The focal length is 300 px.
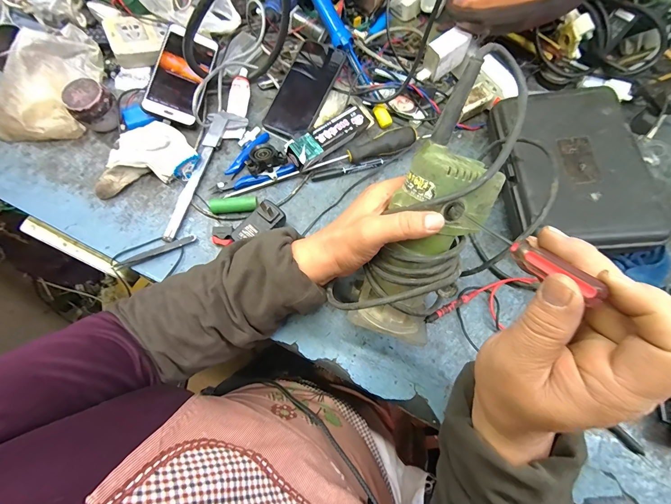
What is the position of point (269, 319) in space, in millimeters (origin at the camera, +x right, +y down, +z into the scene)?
(-70, 72, 324)

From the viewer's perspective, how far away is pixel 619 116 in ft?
1.319

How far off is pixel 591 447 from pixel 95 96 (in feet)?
2.578

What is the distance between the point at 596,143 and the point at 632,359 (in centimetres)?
37.5

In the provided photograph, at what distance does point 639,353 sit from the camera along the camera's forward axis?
0.145m

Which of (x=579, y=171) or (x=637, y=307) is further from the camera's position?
(x=579, y=171)

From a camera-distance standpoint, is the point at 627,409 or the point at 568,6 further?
the point at 568,6

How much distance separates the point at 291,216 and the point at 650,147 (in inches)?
23.28

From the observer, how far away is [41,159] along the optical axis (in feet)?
1.506

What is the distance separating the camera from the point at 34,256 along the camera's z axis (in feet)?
3.693

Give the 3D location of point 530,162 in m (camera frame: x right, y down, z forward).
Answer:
(0.253, -0.115, 0.395)

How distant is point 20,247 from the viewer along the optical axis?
117.4 cm

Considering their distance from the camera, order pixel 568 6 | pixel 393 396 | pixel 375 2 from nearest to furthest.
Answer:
pixel 393 396 < pixel 568 6 < pixel 375 2

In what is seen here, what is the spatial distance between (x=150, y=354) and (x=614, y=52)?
0.859 meters

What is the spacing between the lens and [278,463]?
0.270 meters

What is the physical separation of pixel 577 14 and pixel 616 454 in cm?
64.3

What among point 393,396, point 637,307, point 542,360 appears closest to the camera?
point 637,307

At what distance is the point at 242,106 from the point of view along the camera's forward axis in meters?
0.490

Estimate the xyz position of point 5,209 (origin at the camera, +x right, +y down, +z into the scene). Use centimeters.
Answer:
(-55.5, -7.1, 51.2)

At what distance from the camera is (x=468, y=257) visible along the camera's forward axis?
0.421m

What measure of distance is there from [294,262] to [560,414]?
22.4cm

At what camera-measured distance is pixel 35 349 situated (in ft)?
0.817

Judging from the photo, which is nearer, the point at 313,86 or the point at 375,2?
the point at 313,86
